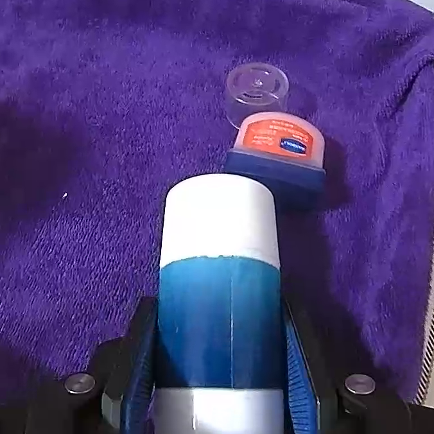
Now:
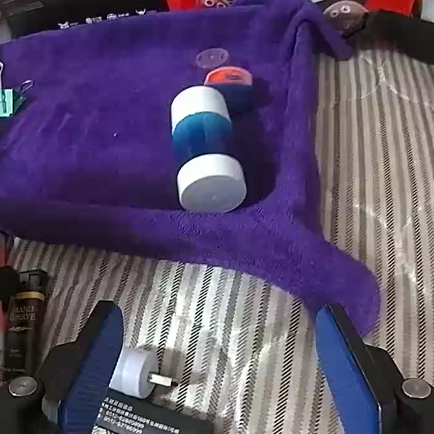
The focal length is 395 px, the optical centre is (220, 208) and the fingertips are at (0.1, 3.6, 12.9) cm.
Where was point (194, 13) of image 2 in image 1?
out of view
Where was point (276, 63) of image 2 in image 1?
[364, 117]
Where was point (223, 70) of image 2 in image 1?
[274, 121]
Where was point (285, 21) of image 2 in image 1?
[394, 45]
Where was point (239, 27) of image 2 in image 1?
[312, 34]
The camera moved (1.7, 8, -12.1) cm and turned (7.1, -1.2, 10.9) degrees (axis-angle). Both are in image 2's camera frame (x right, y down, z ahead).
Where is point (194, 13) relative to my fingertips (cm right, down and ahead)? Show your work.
Same point in image 1: out of view, so can't triangulate
Depth by eye ≈ 30.2 cm
Right of the camera ≈ -2.2 cm
Down from the camera ≈ -16.3 cm
From the fingertips = (right, down, depth) − fingertips = (-2.2, -16.3, 30.2) − (0.1, 3.6, 12.9) = (-2.3, -19.9, 17.3) cm
Between the fingers? no
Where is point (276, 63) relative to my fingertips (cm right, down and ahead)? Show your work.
Same point in image 1: (364, 117)
Lens distortion: large, but it mostly cancels out here
With the camera's turn undone = (364, 117) rotated by (-7.1, 1.2, -10.9) degrees = (355, 141)
Disparity in x = 355 − 276 = 79 px
Pixels from centre = 355 − 220 = 135 px
Depth = (focal length × move right − pixels from centre × move ahead) / disparity = (395 × 1.7 − 135 × (-12.1)) / 79 = (671.5 − (-1633.5)) / 79 = 2305 / 79 = 29.2 cm
Right of the camera ≈ 4.3 cm
Down from the camera ≈ -11.3 cm
From the fingertips = (right, down, depth) − fingertips = (4.3, -11.3, 29.2) − (0.1, 3.6, 12.9) = (4.2, -14.9, 16.3) cm
Between the fingers? no
